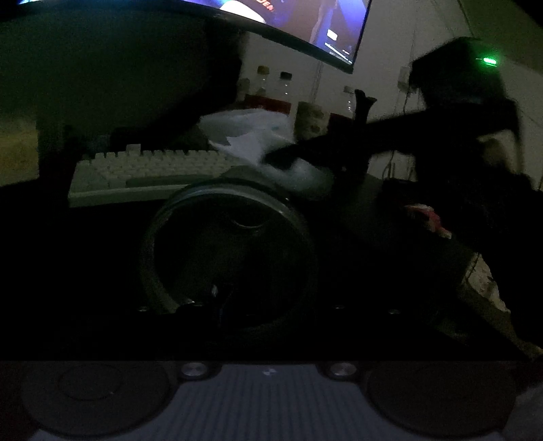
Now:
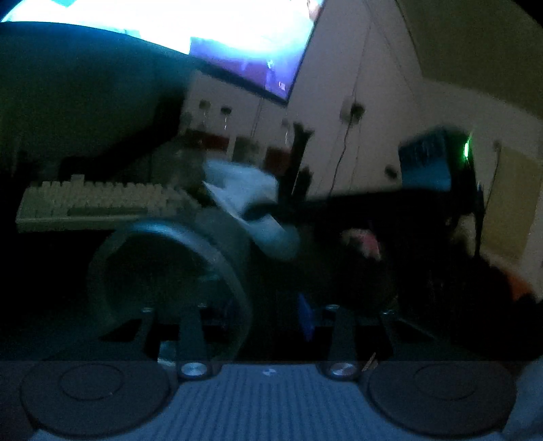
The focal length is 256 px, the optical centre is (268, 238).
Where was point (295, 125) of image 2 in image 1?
[357, 92]
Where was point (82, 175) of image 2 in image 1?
[138, 145]
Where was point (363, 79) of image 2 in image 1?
[419, 46]
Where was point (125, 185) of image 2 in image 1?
[186, 152]
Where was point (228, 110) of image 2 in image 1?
[288, 76]
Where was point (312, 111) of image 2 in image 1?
[371, 77]
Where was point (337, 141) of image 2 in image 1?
[396, 108]
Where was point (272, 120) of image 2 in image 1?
[331, 86]
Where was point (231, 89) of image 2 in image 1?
[288, 53]
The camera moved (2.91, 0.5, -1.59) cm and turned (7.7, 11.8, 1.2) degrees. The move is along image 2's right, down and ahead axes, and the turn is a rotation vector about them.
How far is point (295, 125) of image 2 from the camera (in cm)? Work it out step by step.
In image 1: (357, 92)
Lens distortion: too large to triangulate
Depth by eye: about 69.4 cm
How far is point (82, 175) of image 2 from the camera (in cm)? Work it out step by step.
In image 1: (138, 145)
Lens distortion: too large to triangulate
Depth by eye: about 35.1 cm
